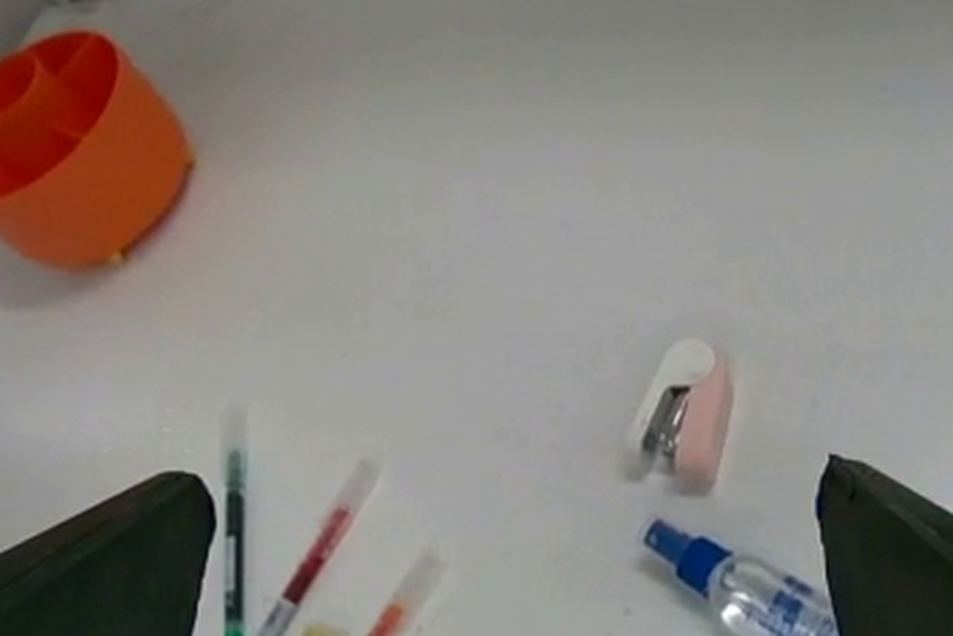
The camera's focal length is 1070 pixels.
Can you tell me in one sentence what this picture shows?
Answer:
A white surface seen from above holds an orange container with compartments, a small stapler, a clear bottle with a blue top and a few pens, with two dark gripper fingers at the lower corners.
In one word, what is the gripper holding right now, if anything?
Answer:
Nothing
how far sideways is the point at (762, 610) from the tool tip
No need to be exact.
Answer:
right: 4 in
how much further does the gripper need to advance to be level with the point at (762, 610)
No need to be exact.
Answer:
5 in
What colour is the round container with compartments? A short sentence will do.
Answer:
The container is orange.
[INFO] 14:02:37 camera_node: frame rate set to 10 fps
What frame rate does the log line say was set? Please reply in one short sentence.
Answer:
The frame rate was set to 10 fps.
